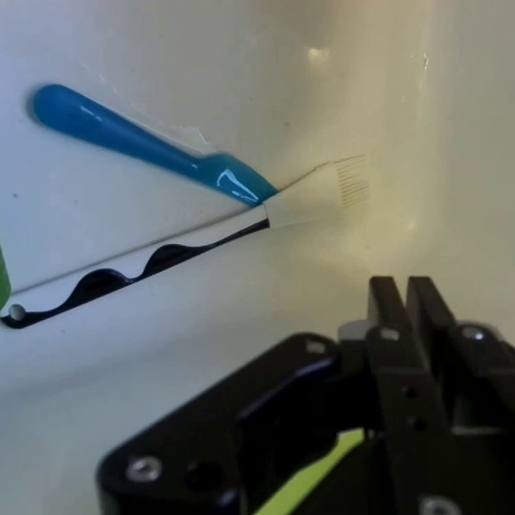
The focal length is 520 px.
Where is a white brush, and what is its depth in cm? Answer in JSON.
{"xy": [332, 188], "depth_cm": 37.7}
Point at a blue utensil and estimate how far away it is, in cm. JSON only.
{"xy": [77, 116], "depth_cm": 27.6}
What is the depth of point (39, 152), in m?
0.274
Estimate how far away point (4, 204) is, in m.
0.273
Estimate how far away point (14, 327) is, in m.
0.289
